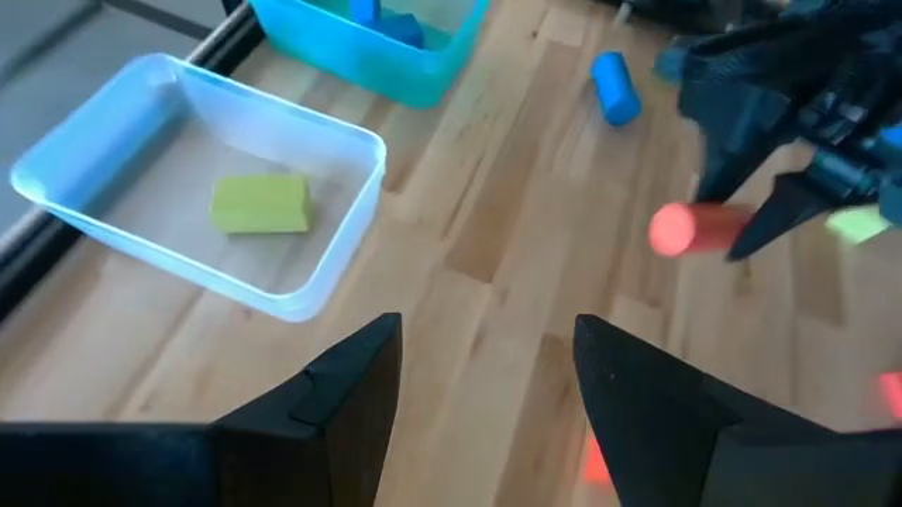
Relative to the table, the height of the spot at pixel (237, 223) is 1.6 cm.
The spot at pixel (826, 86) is 17.2 cm above the table.
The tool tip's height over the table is 19.3 cm.
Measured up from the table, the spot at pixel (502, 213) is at 0.0 cm.
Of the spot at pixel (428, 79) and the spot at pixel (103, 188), the spot at pixel (428, 79) is higher.
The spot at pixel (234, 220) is 2.0 cm above the table.
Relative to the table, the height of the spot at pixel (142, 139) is 2.3 cm.
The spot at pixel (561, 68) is 0.0 cm above the table.
